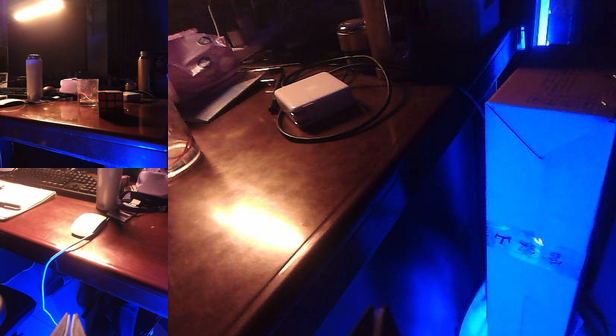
<question>teleop check: sideways distance from claw to the blue-lit carton near (549, 204), in cm? Roughly is fine. Reply in plain English.</question>
<answer>To line the gripper up with the blue-lit carton near (549, 204), it needs to move 15 cm to the right.</answer>
